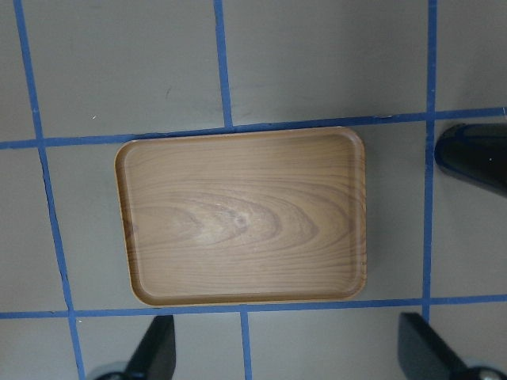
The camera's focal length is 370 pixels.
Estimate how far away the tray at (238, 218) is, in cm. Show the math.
Actual size: about 30.9 cm
Edge pixels: (124, 227), (365, 211)
Size in pixels = sqrt((365 - 124)^2 + (227 - 211)^2) = 242 px
Distance = focal length * actual size / size in pixels = 370 * 30.9 / 242 = 47.2 cm
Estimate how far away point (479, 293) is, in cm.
47.7
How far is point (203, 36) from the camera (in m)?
0.431
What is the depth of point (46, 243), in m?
0.492
